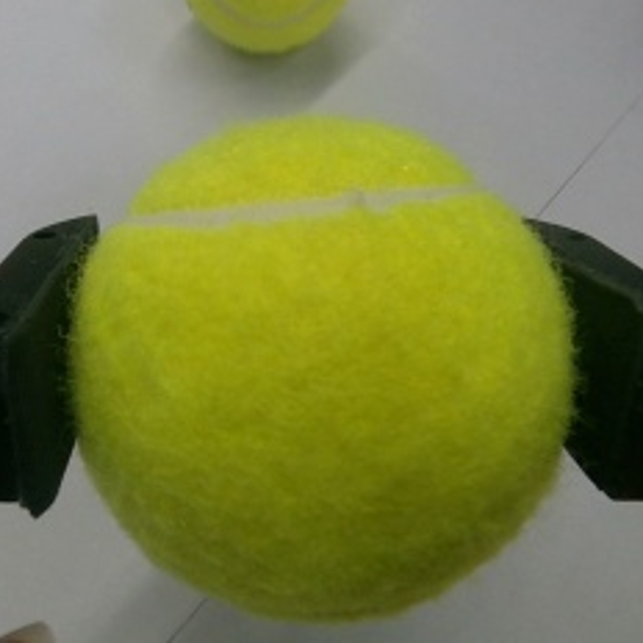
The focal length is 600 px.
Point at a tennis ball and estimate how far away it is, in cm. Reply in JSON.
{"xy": [322, 350], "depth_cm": 6.8}
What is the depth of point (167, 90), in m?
0.23
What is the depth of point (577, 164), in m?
0.22
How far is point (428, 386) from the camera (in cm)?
6.8
